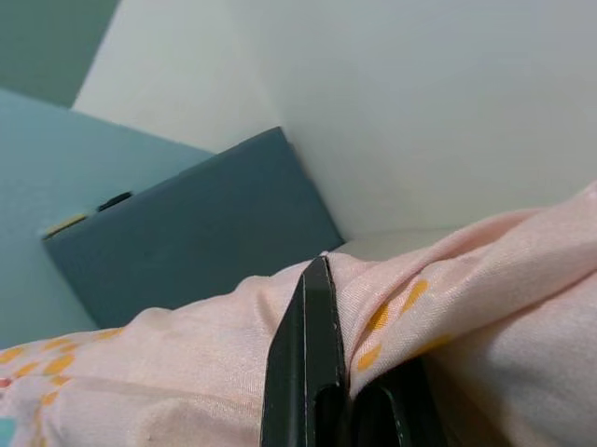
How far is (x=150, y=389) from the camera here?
10.8 centimetres

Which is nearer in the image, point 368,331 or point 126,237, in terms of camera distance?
point 368,331

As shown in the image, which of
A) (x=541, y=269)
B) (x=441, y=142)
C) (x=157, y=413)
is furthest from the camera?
(x=441, y=142)

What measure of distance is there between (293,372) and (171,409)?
3.7 centimetres

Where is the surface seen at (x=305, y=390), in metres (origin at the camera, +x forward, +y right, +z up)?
(0.065, 0.001, -0.029)

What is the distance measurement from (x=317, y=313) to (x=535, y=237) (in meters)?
0.043

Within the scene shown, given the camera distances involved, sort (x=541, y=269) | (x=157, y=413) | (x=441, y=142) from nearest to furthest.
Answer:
(x=541, y=269) → (x=157, y=413) → (x=441, y=142)

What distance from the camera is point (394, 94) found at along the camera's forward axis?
83.8 cm

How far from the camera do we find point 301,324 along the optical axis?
0.260ft

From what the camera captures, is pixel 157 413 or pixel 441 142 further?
pixel 441 142

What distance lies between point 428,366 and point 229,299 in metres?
0.080

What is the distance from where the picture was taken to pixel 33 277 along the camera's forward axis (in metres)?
0.871

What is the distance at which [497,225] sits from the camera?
0.075 metres

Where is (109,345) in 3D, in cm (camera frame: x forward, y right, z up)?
(14.5, -7.3, -4.9)

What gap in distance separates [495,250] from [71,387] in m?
0.139

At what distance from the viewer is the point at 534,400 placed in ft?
0.199

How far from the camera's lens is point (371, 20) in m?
0.806

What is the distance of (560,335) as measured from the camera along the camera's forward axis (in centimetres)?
5.6

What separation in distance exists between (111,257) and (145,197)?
15.9cm

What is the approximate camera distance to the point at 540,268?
6.0 centimetres

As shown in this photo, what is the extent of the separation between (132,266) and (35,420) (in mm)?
823

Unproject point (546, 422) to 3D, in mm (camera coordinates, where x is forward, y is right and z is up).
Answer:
(61, 40, -33)

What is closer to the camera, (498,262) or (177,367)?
(498,262)
